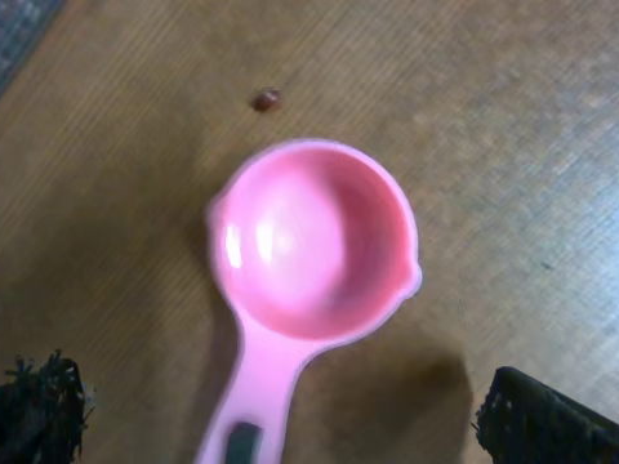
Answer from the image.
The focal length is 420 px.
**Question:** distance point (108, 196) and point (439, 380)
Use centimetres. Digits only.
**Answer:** 11.2

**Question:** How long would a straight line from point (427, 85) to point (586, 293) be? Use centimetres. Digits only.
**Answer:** 6.5

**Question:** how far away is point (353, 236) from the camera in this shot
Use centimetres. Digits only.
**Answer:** 11.4

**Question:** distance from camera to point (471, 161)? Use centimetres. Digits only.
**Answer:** 11.0

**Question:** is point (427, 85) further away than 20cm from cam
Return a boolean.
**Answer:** False

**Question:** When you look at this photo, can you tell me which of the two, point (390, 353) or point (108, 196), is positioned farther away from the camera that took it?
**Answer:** point (108, 196)

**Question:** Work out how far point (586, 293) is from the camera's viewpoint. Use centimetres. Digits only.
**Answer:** 10.3

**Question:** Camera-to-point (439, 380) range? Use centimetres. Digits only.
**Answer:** 10.9

